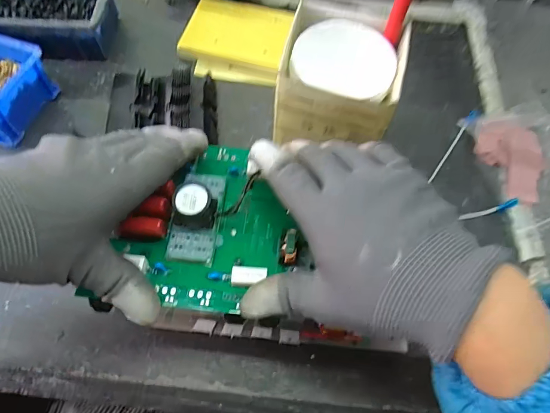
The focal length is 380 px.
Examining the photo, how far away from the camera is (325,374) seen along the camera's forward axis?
12.44 inches

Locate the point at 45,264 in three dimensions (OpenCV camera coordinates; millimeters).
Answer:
(-115, 29, 189)

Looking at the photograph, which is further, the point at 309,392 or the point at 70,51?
the point at 70,51

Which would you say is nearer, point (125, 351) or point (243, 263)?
point (243, 263)

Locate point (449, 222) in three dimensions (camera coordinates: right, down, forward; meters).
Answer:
(0.093, 0.008, 0.200)

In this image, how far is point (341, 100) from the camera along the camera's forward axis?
330mm

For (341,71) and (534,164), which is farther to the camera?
(534,164)

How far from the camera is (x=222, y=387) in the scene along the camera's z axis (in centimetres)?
30.5

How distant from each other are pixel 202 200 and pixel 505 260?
0.173 m

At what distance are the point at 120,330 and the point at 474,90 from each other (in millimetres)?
497

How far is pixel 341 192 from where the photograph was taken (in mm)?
214

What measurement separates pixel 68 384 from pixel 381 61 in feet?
1.273

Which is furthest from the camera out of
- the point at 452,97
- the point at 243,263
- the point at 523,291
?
the point at 452,97

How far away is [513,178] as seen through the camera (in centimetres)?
42.4

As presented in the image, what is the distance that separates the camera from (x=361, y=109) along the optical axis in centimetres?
33.0

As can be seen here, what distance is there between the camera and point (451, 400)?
0.220 metres

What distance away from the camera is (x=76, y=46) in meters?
0.462

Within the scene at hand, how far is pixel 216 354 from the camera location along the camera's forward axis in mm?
317

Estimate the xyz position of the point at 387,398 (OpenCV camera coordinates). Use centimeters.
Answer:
(9.1, 15.7, 30.7)

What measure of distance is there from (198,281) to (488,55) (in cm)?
51.8

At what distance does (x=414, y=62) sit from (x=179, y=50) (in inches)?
12.14

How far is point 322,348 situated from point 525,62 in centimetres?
48.5

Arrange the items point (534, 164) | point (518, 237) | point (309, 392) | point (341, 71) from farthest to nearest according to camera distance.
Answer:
point (534, 164), point (518, 237), point (341, 71), point (309, 392)
